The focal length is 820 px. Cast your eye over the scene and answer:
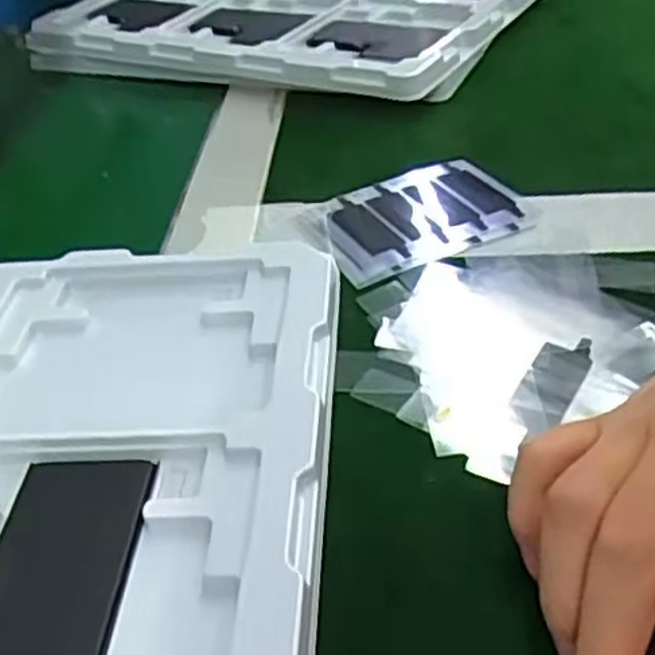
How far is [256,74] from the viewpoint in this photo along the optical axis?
512mm

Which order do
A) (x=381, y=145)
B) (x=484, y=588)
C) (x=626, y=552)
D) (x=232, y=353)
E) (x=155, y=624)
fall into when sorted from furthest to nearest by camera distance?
(x=381, y=145) → (x=232, y=353) → (x=484, y=588) → (x=155, y=624) → (x=626, y=552)

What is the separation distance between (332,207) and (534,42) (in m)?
0.220

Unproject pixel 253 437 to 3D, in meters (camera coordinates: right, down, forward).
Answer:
(-0.024, 0.035, 0.265)

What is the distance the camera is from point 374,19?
0.558m

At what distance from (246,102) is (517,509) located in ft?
1.166

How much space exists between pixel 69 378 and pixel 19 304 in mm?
45

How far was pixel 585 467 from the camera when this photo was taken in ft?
0.716

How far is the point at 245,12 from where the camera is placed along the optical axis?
1.980 feet

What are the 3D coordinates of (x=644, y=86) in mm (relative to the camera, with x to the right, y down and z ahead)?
(184, -139, 476)

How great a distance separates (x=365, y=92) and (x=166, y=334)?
21.9cm

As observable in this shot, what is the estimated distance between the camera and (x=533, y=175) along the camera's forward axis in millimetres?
422

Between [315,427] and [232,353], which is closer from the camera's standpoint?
[315,427]

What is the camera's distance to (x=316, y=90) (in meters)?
0.503

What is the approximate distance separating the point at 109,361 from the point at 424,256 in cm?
14.3

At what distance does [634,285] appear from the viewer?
1.142 ft

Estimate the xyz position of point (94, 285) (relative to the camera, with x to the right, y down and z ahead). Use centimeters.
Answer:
(-10.1, -1.8, 35.6)

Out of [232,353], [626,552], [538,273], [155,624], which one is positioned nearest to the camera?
[626,552]

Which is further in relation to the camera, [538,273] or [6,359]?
[538,273]

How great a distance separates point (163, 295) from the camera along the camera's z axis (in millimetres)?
348

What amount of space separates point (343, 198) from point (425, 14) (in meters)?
0.226

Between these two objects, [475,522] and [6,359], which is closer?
[475,522]

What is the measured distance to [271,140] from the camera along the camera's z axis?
1.593 ft
